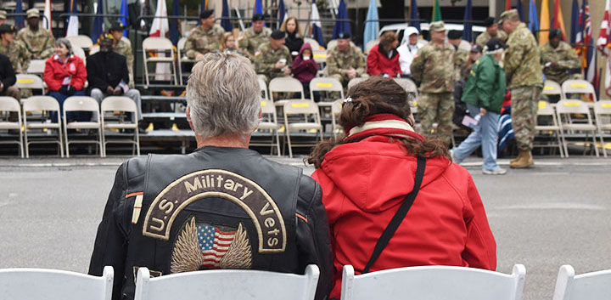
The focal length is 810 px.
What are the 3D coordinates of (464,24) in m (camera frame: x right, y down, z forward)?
(3.99, -3.15, 20.23)

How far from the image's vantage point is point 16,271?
2148 mm

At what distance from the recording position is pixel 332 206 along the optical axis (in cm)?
305

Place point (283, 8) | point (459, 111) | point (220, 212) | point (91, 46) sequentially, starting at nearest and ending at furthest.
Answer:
point (220, 212), point (459, 111), point (91, 46), point (283, 8)

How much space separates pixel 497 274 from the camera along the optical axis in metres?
2.47

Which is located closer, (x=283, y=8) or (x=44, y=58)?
(x=44, y=58)

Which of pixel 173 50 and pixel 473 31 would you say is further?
pixel 473 31

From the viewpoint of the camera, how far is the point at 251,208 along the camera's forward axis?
8.56 feet

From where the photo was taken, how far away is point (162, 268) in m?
2.63

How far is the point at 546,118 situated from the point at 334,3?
43.1 feet

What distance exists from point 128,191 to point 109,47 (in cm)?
1119

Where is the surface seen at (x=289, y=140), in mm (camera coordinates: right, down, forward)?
(-259, -154, 13305)

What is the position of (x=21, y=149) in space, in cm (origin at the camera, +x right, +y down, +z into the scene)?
(-432, -1, 1228)

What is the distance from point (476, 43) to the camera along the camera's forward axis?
16.0m

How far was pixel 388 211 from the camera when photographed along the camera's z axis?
9.82 ft

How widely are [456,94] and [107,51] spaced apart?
5872 mm

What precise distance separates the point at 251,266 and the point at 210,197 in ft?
0.88

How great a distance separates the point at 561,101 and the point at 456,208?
11.9m

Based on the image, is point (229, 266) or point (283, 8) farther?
point (283, 8)

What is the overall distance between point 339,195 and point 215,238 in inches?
25.3

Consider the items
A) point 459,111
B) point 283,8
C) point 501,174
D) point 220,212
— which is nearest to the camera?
point 220,212

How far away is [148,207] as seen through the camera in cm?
260

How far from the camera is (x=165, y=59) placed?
15750mm
